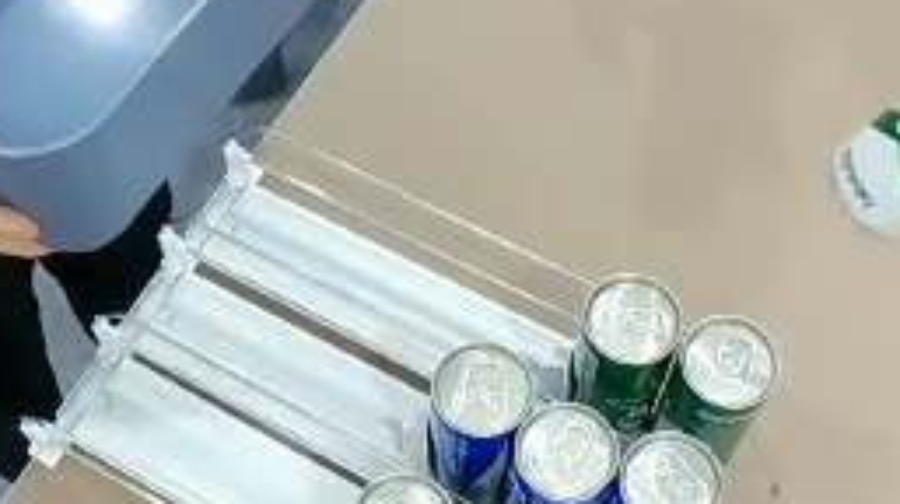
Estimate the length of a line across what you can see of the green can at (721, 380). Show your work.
Physical size ~ 5.0 cm
Edge pixels: (678, 353), (761, 406)
Apparent size = sqrt((761 - 678)**2 + (406 - 353)**2) = 98 px
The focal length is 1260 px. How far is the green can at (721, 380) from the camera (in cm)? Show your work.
Depth = focal length * physical size / apparent size = 1260 * 5.0 / 98 = 64.3 cm
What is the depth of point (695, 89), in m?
0.855
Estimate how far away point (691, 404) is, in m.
0.629
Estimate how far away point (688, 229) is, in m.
0.811
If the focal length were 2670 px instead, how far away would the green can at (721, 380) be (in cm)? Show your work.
Depth = focal length * physical size / apparent size = 2670 * 5.0 / 98 = 136.2 cm
